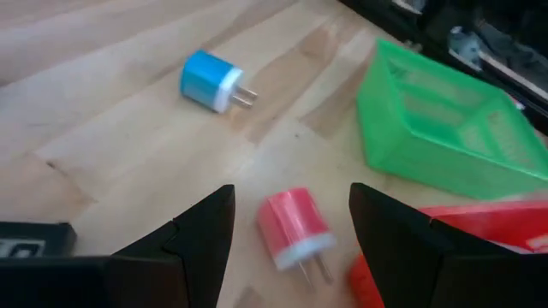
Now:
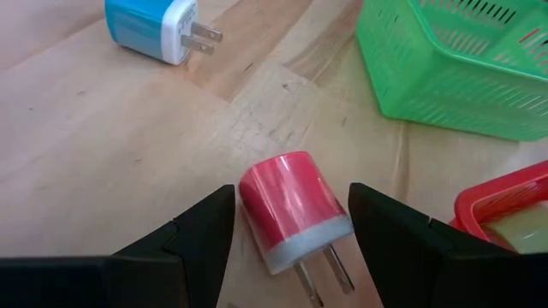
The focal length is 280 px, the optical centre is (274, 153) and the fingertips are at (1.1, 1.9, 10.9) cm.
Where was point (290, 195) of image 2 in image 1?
[293, 217]
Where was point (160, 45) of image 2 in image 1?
[213, 100]
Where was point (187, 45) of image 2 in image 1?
[231, 101]
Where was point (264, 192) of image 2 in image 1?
[276, 213]
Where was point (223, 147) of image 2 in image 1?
[248, 178]
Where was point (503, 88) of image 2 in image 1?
[456, 160]
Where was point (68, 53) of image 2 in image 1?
[150, 98]
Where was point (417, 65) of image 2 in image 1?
[395, 136]
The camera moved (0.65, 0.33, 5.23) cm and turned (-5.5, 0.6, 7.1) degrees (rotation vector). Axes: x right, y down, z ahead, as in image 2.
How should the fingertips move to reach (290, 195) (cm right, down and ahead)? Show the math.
In image 1: (293, 217)
Lens distortion: small
Without the rotation = (293, 217) rotated by (5.5, -0.6, -7.1) degrees = (296, 187)
Disparity in y = 187 - 195 = -8 px, too small to triangulate
Estimated depth ≈ 9.4 cm
Right of the camera = (x - centre x) · depth / focal length = (290 - 274) · 9.4 / 280 = 0.5 cm
Down from the camera = (y - centre y) · depth / focal length = (195 - 153) · 9.4 / 280 = 1.4 cm
From the fingertips = (right, down, depth) - fingertips = (0.5, 1.4, 9.4) - (1.1, 1.9, 10.9) = (-0.6, -0.5, -1.5) cm
Would closing now pinch that exact spot? yes
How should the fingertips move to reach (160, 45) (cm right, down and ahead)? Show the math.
In image 1: (213, 100)
Lens distortion: small
Without the rotation = (213, 100) rotated by (5.5, -0.6, -7.1) degrees = (201, 80)
Disparity in x = 201 - 160 = 41 px
Pixels from centre = 201 - 274 = -73 px
Depth = (focal length · move right - pixels from centre · move ahead) / disparity = (280 · 0.65 - (-73) · 5.23) / 41 = (182 - (-381.79)) / 41 = 563.79 / 41 = 13.8 cm
Right of the camera = (x - centre x) · depth / focal length = (160 - 274) · 13.8 / 280 = -5.6 cm
Down from the camera = (y - centre y) · depth / focal length = (45 - 153) · 13.8 / 280 = -5.3 cm
From the fingertips = (right, down, depth) - fingertips = (-5.6, -5.3, 13.8) - (1.1, 1.9, 10.9) = (-6.7, -7.2, 2.9) cm
Would closing now pinch that exact spot? no
